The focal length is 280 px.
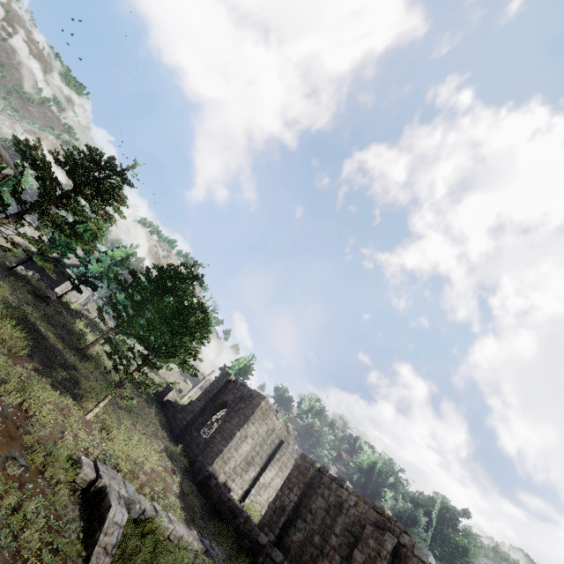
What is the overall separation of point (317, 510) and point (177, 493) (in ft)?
23.9

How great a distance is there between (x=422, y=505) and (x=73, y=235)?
196 ft

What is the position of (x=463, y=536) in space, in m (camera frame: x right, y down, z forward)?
(26.66, 37.25, 41.31)

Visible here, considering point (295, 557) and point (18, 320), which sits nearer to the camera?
point (295, 557)

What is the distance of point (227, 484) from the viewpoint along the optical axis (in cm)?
2011

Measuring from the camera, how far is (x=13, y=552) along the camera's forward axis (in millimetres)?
6027

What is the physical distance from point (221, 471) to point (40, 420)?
13.1 metres

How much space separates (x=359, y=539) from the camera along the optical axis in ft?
42.8

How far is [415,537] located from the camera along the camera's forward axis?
32.6 m

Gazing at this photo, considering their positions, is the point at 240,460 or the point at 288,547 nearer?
the point at 288,547

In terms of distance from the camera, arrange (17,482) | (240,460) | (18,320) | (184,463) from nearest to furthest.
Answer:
(17,482) → (18,320) → (184,463) → (240,460)

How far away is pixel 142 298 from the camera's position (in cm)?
2247

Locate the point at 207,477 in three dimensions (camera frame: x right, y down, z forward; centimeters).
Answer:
(-486, 1273, 1839)

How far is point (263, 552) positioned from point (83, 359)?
16420 mm

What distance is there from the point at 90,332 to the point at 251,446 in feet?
73.9

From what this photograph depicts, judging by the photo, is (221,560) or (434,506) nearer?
(221,560)

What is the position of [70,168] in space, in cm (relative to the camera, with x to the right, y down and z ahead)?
(-1167, -624, 1553)

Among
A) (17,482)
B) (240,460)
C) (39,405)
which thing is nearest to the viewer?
(17,482)

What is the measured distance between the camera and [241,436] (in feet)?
65.8

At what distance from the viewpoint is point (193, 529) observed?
508 inches

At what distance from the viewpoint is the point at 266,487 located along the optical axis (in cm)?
2295

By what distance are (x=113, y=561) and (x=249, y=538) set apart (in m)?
9.29

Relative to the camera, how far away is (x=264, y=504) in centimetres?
2303
